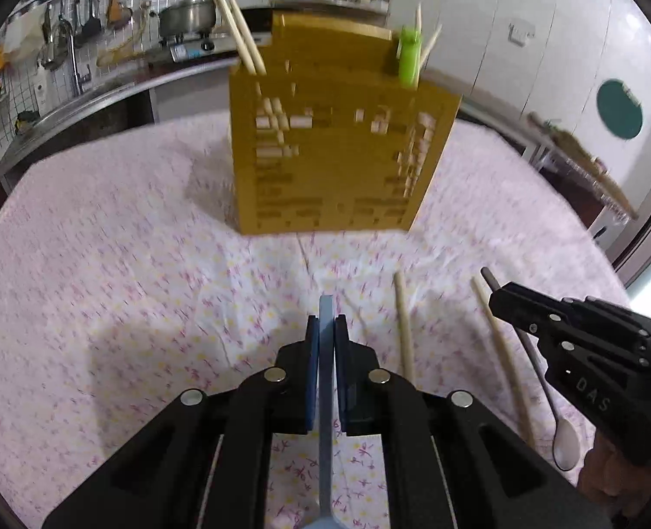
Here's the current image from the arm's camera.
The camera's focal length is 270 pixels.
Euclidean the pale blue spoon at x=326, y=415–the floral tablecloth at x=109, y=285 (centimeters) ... 18
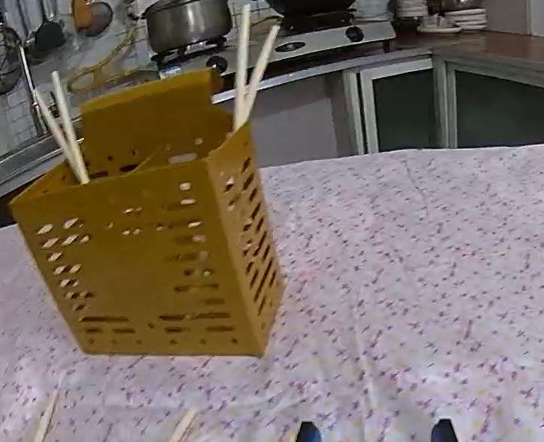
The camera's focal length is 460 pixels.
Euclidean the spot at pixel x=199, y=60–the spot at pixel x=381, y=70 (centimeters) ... 51
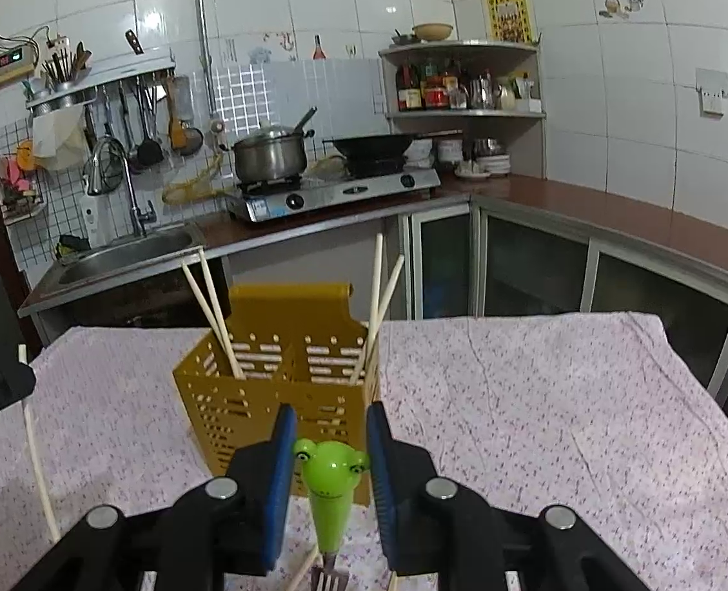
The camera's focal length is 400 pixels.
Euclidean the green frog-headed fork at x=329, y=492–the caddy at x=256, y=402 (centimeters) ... 18
